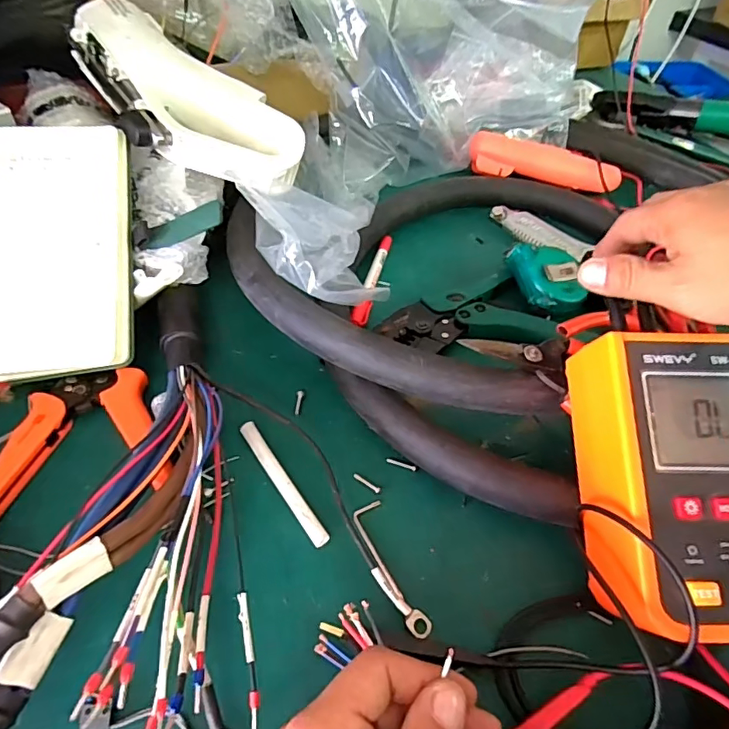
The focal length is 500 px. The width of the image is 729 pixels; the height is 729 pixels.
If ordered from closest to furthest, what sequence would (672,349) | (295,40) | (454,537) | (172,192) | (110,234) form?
(672,349) → (454,537) → (110,234) → (172,192) → (295,40)

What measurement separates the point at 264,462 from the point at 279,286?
0.13 metres

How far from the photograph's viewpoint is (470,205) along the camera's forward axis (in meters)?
0.58

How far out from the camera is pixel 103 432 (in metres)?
0.37

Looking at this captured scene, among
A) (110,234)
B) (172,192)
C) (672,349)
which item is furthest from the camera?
(172,192)

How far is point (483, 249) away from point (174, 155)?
315 millimetres

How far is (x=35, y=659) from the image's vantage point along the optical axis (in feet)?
0.77

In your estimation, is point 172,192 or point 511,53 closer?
point 172,192

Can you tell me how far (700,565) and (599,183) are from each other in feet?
1.40

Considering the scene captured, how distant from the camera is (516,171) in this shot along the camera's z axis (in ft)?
1.88

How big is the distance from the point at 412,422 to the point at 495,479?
0.217 ft

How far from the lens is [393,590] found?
0.967ft

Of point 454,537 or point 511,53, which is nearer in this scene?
point 454,537

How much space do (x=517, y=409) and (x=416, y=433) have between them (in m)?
0.07

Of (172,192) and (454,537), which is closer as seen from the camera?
(454,537)

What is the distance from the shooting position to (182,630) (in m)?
0.26

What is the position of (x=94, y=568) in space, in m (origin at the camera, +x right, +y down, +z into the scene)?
(-0.132, 0.100, 0.244)

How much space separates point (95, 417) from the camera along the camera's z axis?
371mm

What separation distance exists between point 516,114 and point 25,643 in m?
0.69

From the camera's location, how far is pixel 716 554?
25.1 cm

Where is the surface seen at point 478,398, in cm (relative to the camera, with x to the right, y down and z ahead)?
(7.9, 2.3, 34.3)

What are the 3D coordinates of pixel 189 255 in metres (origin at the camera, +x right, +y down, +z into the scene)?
(-0.142, -0.088, 0.405)

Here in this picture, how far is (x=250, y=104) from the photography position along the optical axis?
0.46 metres
